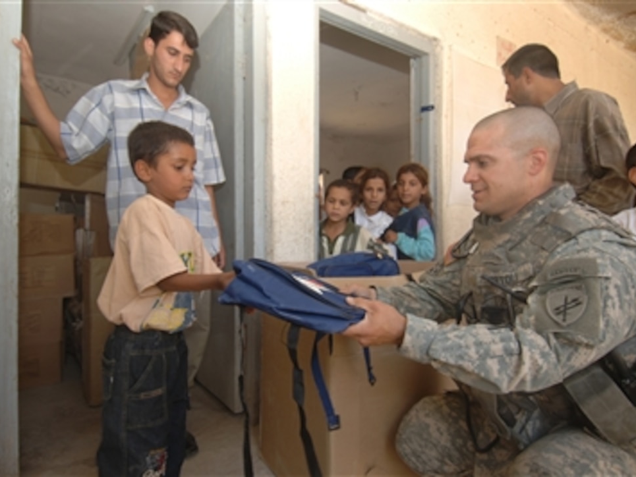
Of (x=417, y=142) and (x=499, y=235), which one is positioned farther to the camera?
(x=417, y=142)

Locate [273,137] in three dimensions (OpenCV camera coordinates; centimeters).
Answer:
(-22, -51, 215)

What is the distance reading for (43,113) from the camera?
1671 millimetres

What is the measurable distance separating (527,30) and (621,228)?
316 centimetres

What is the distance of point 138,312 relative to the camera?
1358 mm

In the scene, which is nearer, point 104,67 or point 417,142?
point 417,142

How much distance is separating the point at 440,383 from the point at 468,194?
6.09ft

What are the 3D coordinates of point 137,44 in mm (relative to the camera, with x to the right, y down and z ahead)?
(-1385, -1488, 3264)

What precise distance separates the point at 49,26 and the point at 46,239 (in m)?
2.07

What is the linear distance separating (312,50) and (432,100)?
101cm

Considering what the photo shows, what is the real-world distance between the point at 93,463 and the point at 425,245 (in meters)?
2.00

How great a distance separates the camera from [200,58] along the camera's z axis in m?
2.64

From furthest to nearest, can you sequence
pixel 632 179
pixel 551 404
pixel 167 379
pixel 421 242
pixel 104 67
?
pixel 104 67, pixel 421 242, pixel 632 179, pixel 167 379, pixel 551 404

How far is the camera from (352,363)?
4.61 ft

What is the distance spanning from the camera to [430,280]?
5.01ft

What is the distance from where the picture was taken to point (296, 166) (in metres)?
2.24

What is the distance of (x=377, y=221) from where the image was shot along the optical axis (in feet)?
9.52

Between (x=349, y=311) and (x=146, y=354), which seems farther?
(x=146, y=354)

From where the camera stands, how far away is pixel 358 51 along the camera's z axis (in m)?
4.17

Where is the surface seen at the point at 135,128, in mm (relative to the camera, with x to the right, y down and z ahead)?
(-703, -425, 1639)

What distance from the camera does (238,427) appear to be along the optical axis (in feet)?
6.79

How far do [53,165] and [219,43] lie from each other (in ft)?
4.24

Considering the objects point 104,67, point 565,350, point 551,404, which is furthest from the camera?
point 104,67
